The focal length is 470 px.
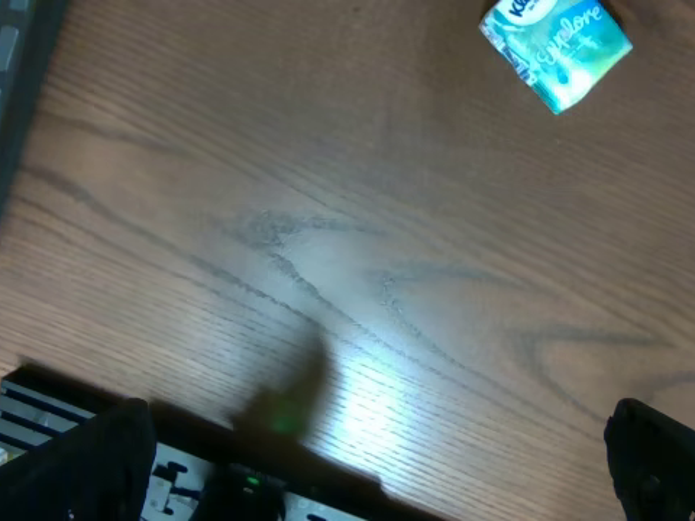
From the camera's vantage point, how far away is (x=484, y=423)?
1.164 feet

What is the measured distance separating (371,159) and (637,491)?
0.270 m

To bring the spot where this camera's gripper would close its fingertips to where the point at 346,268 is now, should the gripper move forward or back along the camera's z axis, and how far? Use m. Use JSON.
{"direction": "forward", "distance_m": 0.246}

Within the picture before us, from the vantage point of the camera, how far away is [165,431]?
1.240 ft

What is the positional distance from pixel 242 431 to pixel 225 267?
0.443 ft

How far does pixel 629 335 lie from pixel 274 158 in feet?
0.932

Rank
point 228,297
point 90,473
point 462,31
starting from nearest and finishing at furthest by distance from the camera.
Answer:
point 90,473
point 462,31
point 228,297

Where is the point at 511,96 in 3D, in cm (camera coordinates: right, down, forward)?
(10.9, -10.9, 30.4)

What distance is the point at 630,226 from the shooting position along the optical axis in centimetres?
31.3

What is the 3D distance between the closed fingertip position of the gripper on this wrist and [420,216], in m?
0.246

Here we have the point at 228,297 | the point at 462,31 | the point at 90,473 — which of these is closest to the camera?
the point at 90,473

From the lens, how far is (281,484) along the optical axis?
0.358 metres

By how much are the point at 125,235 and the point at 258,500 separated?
0.223 metres

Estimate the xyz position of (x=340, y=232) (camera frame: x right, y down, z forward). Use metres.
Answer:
(-0.004, -0.020, 0.336)

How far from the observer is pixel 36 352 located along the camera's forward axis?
385 mm

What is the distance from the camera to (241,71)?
321mm

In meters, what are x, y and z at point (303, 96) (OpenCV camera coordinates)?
(-0.030, -0.111, 0.319)

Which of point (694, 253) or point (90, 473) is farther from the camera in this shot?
point (694, 253)

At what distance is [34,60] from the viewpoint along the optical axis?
12.72 inches

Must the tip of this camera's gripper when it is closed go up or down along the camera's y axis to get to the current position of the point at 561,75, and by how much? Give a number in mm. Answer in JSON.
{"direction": "up", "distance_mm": 142}

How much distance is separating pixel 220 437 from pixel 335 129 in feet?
0.843

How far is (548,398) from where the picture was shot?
345 mm

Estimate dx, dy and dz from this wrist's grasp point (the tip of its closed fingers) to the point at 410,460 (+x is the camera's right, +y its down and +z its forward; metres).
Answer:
(0.045, 0.125, 0.273)

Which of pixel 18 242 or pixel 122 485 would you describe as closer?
pixel 122 485

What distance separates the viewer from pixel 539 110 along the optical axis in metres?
0.304

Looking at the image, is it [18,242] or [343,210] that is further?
[18,242]

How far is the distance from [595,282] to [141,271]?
332 millimetres
